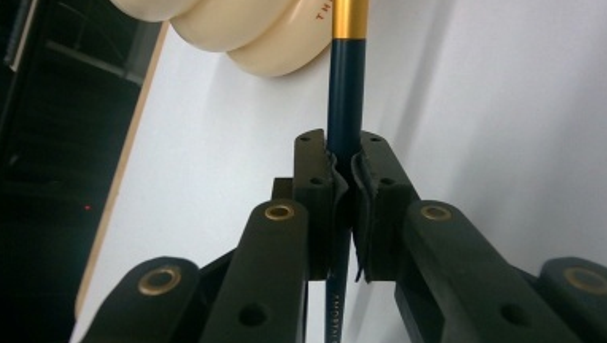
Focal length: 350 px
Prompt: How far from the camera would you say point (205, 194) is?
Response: ~25 cm.

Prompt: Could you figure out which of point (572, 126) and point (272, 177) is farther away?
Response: Point (272, 177).

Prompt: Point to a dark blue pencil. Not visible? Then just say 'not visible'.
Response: (345, 86)

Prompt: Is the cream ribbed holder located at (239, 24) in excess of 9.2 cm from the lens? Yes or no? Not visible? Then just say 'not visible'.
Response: Yes.

